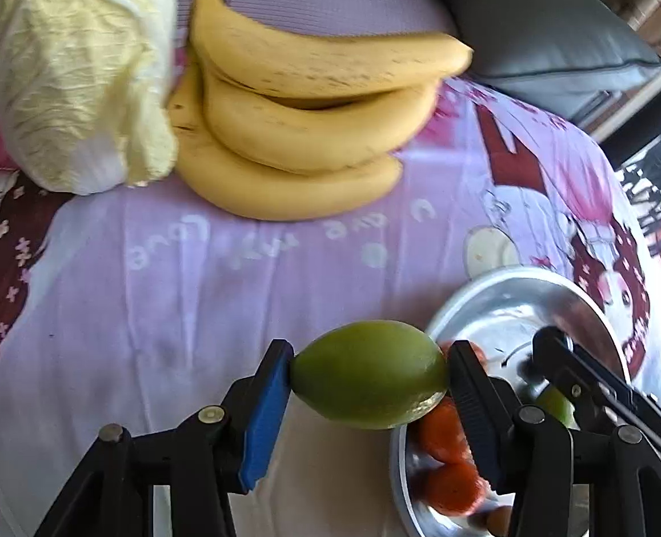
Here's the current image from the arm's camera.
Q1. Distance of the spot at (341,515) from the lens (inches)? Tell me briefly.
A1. The camera is separated from the spot at (341,515) by 6.5 inches.

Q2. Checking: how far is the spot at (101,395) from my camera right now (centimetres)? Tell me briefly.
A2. The spot at (101,395) is at a depth of 15.7 centimetres.

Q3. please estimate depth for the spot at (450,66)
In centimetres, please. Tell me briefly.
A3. The camera sees the spot at (450,66) at a depth of 18.8 centimetres.

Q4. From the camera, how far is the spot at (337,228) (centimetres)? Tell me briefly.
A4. Seen from the camera, the spot at (337,228) lies at a depth of 23.4 centimetres.

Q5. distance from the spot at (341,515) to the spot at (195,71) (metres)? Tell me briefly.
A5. Going straight from the spot at (341,515) to the spot at (195,71) covers 0.266 metres.

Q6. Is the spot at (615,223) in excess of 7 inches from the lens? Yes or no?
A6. yes

